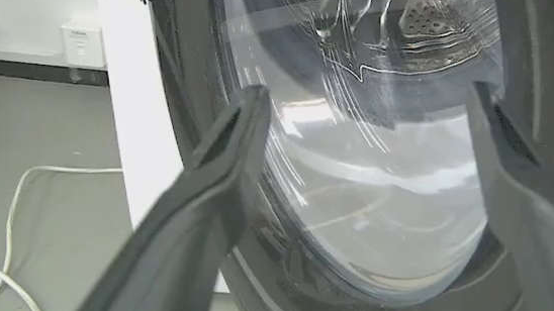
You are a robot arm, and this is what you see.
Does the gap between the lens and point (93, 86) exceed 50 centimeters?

Yes

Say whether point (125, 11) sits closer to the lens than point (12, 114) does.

Yes

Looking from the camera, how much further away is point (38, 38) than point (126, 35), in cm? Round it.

Around 72 centimeters

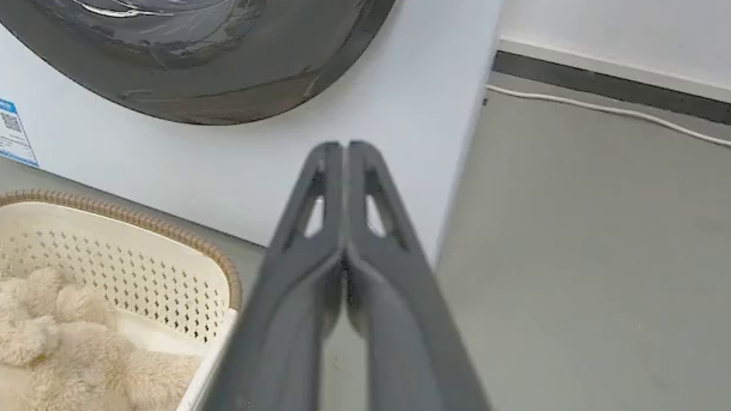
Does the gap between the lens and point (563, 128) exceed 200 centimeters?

No

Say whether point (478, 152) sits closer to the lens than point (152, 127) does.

No

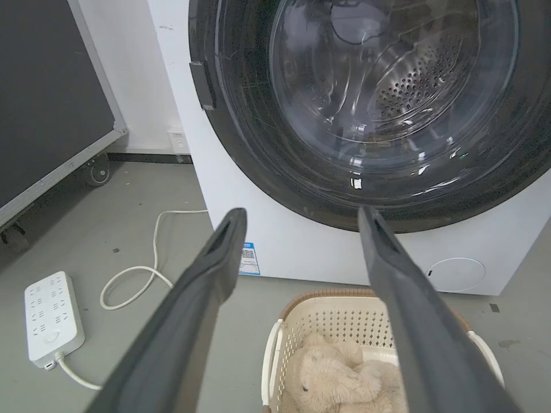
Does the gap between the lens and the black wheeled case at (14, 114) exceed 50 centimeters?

Yes

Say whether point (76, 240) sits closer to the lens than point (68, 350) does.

No

